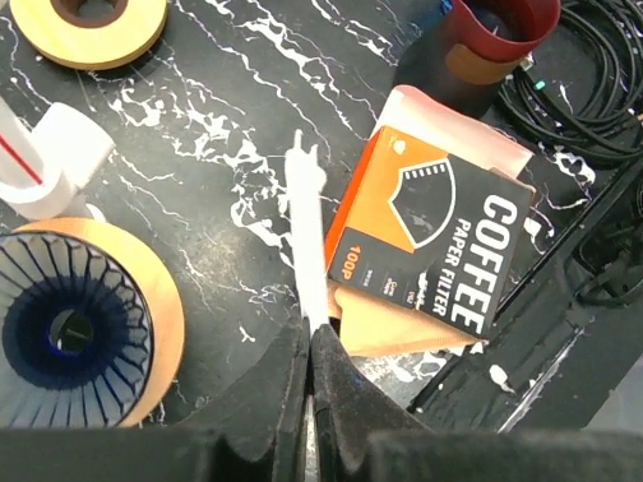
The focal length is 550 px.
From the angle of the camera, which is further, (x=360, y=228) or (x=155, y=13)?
(x=155, y=13)

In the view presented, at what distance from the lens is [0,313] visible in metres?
0.261

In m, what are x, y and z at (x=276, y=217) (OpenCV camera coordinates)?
(-0.037, -0.019, 0.456)

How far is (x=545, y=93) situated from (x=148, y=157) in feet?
1.143

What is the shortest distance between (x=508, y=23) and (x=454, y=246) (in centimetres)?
18.1

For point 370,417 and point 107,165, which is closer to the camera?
point 370,417

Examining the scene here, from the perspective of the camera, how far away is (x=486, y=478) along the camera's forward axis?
0.031m

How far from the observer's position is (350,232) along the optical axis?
408 millimetres

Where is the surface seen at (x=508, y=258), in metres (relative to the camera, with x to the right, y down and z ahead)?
(0.145, 0.014, 0.427)

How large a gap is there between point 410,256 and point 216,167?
0.175 meters

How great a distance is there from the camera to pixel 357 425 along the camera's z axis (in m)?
0.076

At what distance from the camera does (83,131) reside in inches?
11.16

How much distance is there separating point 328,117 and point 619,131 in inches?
11.06

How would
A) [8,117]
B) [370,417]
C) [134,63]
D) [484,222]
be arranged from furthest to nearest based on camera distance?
[134,63] > [484,222] > [8,117] > [370,417]

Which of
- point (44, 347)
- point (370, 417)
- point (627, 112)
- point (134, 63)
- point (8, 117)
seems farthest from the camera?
point (627, 112)

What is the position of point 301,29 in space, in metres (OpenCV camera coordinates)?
(-0.018, -0.188, 0.498)

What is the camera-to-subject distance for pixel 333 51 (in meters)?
0.499

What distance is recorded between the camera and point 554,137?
1.642 feet

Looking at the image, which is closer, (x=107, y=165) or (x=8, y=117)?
(x=8, y=117)

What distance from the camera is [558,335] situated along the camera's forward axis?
480mm

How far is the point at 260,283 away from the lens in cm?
44.4

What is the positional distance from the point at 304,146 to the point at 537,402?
0.963 feet

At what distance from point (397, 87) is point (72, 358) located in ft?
1.033
